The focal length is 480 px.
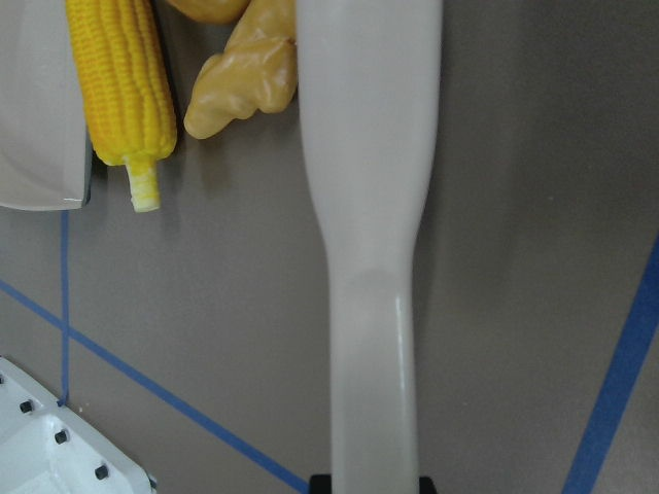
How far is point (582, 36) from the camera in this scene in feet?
0.572

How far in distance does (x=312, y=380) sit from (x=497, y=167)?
15.4cm

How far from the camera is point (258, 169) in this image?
0.268 meters

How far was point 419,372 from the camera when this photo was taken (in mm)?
233

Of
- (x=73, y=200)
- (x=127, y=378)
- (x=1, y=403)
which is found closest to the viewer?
(x=73, y=200)

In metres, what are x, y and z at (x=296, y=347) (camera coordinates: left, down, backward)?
(0.020, 0.059, -0.274)

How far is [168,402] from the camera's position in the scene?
0.351 m

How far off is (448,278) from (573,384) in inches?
2.60

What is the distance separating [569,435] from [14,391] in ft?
1.605

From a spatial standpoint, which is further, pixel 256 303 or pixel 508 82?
pixel 256 303

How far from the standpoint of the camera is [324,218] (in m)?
0.140

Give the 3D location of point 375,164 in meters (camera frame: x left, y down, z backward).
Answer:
(-0.012, -0.023, -0.133)

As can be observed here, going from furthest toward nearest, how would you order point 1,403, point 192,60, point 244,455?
point 1,403 > point 244,455 > point 192,60

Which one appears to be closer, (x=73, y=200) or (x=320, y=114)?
(x=320, y=114)

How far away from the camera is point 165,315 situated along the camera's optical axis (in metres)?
0.336

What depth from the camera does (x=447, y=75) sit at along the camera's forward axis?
203 mm

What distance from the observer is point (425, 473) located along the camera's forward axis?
240 mm

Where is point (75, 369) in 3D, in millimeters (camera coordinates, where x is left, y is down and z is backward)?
(224, 109, -417)

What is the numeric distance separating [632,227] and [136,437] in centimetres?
37.4

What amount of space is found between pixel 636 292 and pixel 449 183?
83mm

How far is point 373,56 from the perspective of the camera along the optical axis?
0.436 feet

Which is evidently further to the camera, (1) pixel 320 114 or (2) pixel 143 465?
(2) pixel 143 465

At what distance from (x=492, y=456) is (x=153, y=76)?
268 mm
